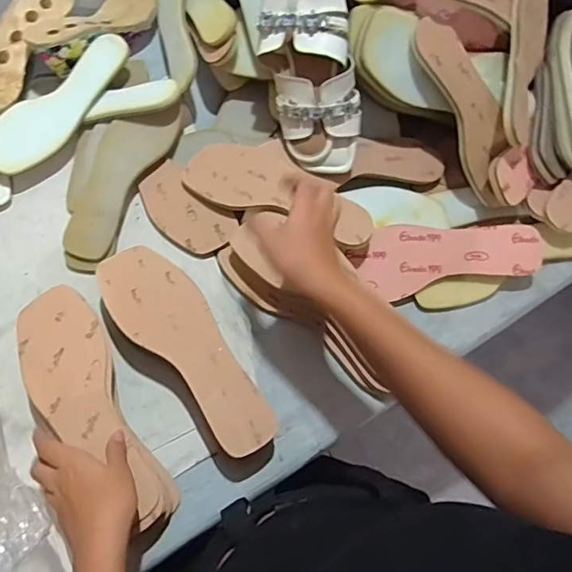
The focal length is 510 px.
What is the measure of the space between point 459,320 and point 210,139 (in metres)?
0.379

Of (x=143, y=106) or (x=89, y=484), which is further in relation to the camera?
(x=143, y=106)

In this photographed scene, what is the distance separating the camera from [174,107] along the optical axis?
0.627 metres

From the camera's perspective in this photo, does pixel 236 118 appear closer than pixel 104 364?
No

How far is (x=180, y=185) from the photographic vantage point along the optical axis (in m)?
0.629

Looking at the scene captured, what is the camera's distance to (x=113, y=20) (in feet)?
2.286

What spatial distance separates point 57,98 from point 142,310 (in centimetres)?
32.2

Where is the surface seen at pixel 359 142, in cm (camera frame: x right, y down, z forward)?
(9.0, -18.0, 64.2)

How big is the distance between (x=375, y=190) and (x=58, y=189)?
16.00 inches

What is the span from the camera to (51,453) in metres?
0.452

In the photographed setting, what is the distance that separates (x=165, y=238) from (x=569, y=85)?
53.0 cm

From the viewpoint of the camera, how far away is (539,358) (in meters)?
1.457

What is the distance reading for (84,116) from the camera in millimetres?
635

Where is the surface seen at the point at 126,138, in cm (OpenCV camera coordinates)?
(-20.6, -19.0, 63.2)

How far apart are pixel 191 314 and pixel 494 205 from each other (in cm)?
39.2

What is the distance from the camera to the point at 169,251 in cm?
61.9

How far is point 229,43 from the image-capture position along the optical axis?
624mm

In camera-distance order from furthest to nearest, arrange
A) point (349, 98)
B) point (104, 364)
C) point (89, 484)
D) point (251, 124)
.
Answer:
point (251, 124)
point (349, 98)
point (104, 364)
point (89, 484)

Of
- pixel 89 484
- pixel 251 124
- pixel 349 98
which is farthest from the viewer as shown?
pixel 251 124

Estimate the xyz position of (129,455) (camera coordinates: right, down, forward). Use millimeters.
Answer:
(-149, 159, 487)

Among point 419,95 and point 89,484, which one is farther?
point 419,95

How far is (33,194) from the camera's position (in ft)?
2.039

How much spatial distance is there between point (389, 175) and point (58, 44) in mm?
454
